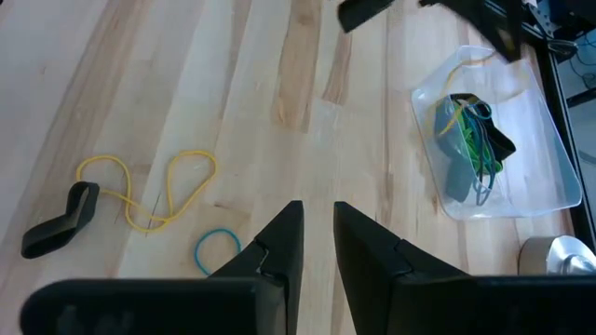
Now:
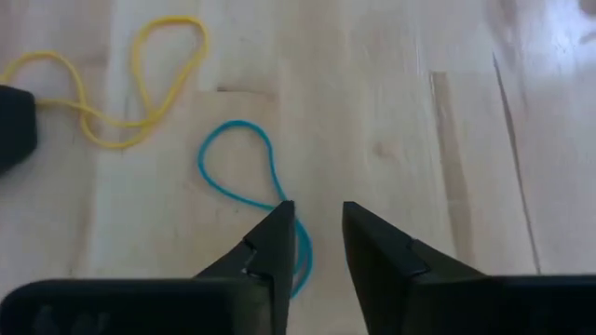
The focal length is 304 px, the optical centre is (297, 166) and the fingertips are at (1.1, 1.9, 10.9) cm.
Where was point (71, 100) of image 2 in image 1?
[121, 194]
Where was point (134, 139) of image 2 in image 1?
[157, 228]
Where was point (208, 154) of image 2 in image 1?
[201, 246]
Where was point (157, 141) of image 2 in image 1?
[171, 232]
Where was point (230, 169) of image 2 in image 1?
[212, 259]
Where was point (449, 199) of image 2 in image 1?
[333, 300]
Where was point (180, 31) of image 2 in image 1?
[200, 161]
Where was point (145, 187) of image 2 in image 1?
[156, 261]
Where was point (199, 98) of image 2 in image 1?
[203, 208]
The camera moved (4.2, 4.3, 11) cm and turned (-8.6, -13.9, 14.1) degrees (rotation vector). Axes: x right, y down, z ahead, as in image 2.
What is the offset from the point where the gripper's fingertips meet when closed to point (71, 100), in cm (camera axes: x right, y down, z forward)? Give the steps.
In image 1: (121, 194)
Lens distortion: small
Without the rotation = (121, 194) rotated by (8.6, 13.9, -14.1) degrees = (215, 177)
Shift in x = 215 - 71 = 144 px
Pixels from centre = 215 - 297 = -82 px
Depth = (focal length · move right - pixels from centre · move ahead) / shift = (304 · 4.2 - (-82) · 11) / 144 = (1276.8 - (-902)) / 144 = 2178.8 / 144 = 15.1 cm
Right of the camera ≈ -11.4 cm
Down from the camera ≈ -3.3 cm
Offset = (right, down, depth) - fingertips = (-11.4, -3.3, 15.1) - (1.1, 1.9, 10.9) = (-12.5, -5.2, 4.2) cm
Between the fingers? no
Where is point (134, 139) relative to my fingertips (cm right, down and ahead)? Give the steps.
In image 1: (157, 228)
Lens distortion: small
Without the rotation = (157, 228) rotated by (8.6, 13.9, -14.1) degrees = (252, 200)
Shift in x = 252 - 134 = 118 px
Pixels from centre = 252 - 297 = -45 px
Depth = (focal length · move right - pixels from centre · move ahead) / shift = (304 · 4.2 - (-45) · 11) / 118 = (1276.8 - (-495)) / 118 = 1771.8 / 118 = 15.0 cm
Right of the camera = (x - centre x) · depth / focal length = (134 - 297) · 15.0 / 304 = -8.0 cm
Down from the camera = (y - centre y) · depth / focal length = (139 - 166) · 15.0 / 304 = -1.3 cm
Offset = (right, down, depth) - fingertips = (-8.0, -1.3, 15.0) - (1.1, 1.9, 10.9) = (-9.1, -3.2, 4.1) cm
Between the fingers? no
